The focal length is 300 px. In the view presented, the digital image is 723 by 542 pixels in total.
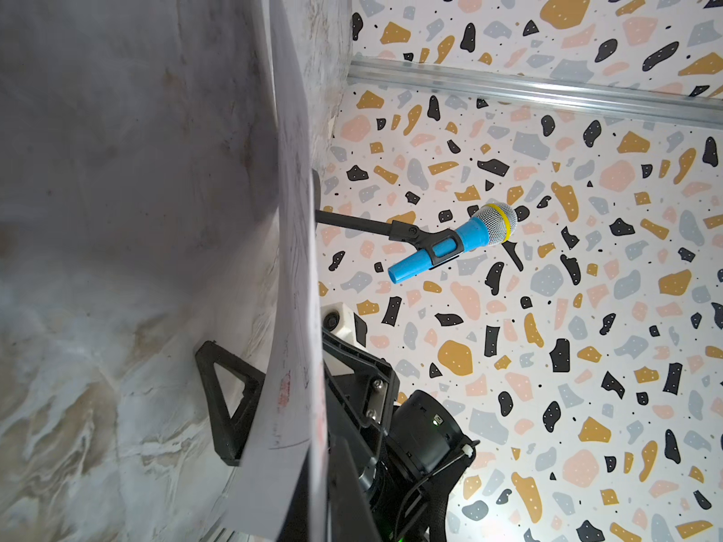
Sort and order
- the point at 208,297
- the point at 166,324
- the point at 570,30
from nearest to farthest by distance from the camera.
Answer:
the point at 166,324 < the point at 208,297 < the point at 570,30

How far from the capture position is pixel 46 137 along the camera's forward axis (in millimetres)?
91

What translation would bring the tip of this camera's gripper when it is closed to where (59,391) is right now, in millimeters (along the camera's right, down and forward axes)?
(-110, -10, 16)

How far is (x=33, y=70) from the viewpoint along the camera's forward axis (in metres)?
0.085

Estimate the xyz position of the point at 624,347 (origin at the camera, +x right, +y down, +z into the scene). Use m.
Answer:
(0.460, 0.128, 0.580)

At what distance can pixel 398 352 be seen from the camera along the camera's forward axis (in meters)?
0.545

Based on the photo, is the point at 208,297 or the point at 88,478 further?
the point at 208,297

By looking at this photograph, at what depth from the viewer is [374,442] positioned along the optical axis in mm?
169

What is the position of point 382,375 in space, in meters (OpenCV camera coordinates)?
(0.013, 0.064, 0.196)

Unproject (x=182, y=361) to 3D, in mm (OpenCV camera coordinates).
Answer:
(-120, 57, 190)

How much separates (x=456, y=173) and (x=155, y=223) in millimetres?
559

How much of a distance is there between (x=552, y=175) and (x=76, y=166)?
27.59 inches

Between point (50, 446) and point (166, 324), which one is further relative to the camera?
point (166, 324)

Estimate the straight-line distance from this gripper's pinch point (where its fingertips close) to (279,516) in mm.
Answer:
41

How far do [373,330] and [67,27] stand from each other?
500 millimetres

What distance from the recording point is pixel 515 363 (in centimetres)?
56.1

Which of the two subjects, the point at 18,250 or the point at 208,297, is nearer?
the point at 18,250

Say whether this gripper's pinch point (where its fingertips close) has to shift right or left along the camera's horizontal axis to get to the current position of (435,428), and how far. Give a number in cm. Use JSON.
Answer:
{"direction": "right", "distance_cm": 7.1}

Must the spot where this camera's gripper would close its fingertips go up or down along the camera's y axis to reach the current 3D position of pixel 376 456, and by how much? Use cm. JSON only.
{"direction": "down", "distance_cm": 4.0}

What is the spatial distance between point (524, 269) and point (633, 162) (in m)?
0.279

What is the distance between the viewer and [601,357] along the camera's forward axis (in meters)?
0.575

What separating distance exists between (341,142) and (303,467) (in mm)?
592

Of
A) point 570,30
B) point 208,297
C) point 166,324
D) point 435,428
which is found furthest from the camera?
point 570,30

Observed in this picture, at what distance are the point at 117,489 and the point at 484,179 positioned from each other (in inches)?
25.35

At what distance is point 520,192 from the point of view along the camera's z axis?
608 millimetres

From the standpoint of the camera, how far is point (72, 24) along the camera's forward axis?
9.5 centimetres

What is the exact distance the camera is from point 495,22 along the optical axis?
1.720 ft
